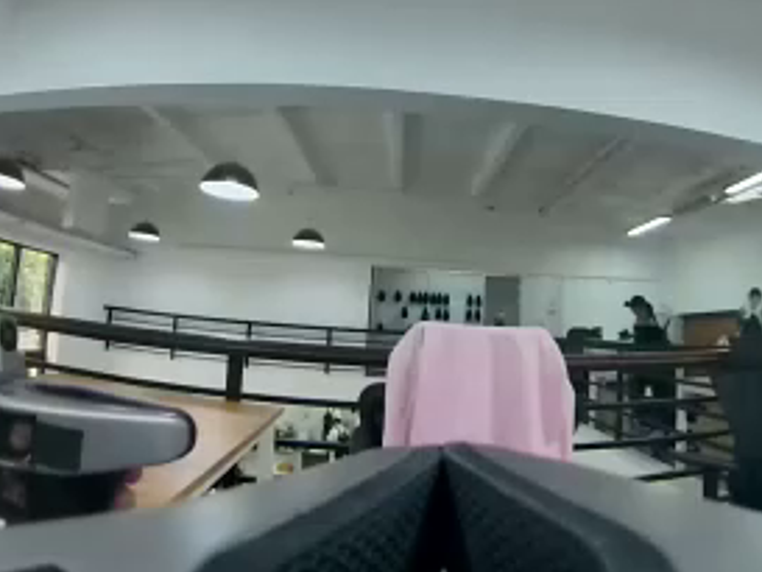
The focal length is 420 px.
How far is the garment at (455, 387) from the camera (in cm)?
90.3
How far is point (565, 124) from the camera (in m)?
2.183
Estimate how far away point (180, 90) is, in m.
1.907
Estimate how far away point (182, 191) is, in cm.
636.0
